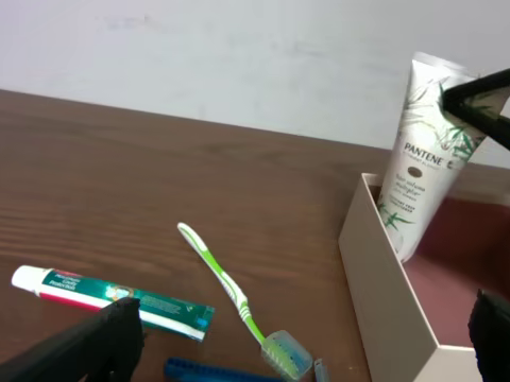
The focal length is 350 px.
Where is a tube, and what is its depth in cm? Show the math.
Location: (177, 316)
Edges: (15, 272), (207, 324)
Span in the image = √((207 − 15)² + (324 − 272)²) = 199 px
Real span ≈ 14.6 cm
Distance from the camera = focal length × real span / span in the image = 350 × 14.6 / 199 = 25.7 cm
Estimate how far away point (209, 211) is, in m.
0.389
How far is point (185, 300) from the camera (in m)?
0.286
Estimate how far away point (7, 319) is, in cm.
24.1
